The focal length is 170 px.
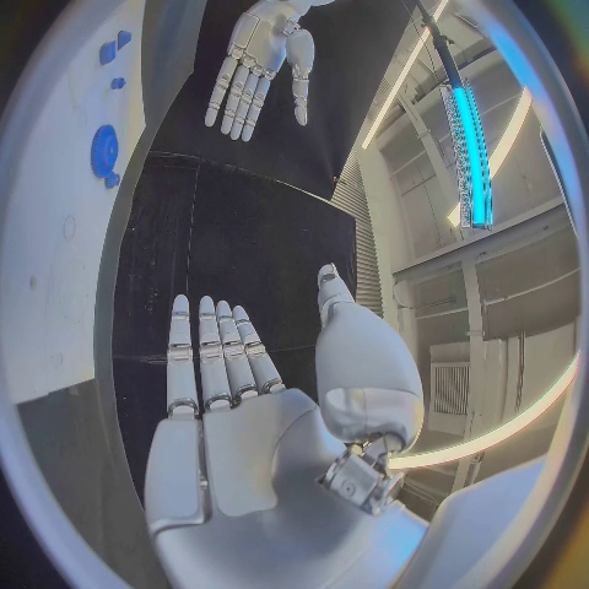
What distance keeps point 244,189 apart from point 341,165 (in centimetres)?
70.9

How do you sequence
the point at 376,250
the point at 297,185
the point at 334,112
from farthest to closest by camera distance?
the point at 376,250 → the point at 297,185 → the point at 334,112

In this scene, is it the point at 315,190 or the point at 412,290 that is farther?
the point at 412,290

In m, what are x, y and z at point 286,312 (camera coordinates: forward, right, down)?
(0.828, -0.010, 0.071)

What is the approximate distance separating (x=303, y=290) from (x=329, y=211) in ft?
1.751

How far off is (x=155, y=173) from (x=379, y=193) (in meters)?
2.224

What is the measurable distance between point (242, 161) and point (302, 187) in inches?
16.88

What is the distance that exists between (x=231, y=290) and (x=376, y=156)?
101.44 inches

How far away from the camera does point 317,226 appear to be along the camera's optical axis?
1.027 m

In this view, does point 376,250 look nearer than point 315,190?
No

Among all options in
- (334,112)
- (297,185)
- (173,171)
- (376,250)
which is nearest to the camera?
(173,171)

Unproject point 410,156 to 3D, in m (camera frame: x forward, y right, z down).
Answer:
(1.736, 1.794, -1.628)

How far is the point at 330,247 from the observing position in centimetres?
106.8

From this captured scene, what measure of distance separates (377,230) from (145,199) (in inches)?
74.22

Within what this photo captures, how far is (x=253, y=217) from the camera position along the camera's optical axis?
82.1 cm

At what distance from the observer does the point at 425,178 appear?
1.619 metres

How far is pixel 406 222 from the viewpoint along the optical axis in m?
1.987

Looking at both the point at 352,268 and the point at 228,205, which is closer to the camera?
the point at 228,205

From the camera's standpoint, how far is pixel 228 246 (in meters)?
0.747

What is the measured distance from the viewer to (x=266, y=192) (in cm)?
87.8

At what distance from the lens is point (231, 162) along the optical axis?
2.521 feet

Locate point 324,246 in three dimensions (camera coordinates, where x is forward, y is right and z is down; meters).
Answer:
(1.041, 0.231, -0.249)

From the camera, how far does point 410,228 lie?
1.907 m
